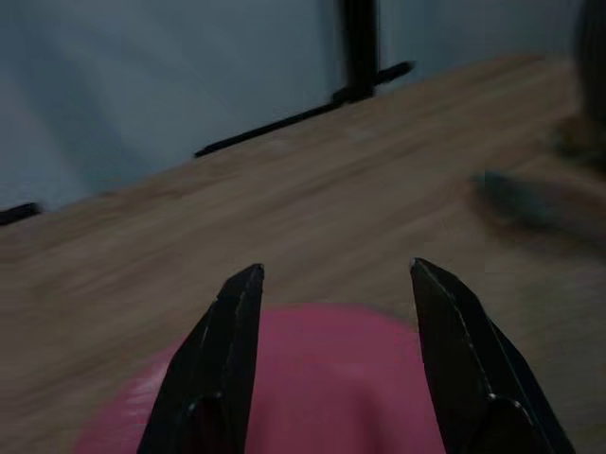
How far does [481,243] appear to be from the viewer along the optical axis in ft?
0.880

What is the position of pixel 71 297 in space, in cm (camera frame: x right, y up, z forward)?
(-18.1, -5.6, 29.8)

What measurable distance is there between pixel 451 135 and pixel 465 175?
0.267ft

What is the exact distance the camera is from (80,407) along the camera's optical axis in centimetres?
21.8

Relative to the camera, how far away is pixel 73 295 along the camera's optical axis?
300 millimetres

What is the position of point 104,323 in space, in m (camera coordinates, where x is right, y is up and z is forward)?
(-0.140, -0.068, 0.269)

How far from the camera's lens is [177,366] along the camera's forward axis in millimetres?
71

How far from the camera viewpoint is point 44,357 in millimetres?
253

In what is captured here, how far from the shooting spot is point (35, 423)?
0.215m

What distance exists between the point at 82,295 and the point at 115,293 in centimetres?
2.9

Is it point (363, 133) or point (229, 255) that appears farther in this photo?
point (363, 133)

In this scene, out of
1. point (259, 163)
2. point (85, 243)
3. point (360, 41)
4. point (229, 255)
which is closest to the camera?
point (229, 255)

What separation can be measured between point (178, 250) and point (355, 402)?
0.200 metres

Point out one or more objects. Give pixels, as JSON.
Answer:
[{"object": "red plate", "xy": [322, 387]}]

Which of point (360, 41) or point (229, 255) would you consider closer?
point (229, 255)

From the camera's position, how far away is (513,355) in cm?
7.2

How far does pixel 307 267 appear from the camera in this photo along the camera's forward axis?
281mm

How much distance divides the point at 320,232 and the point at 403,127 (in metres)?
0.199
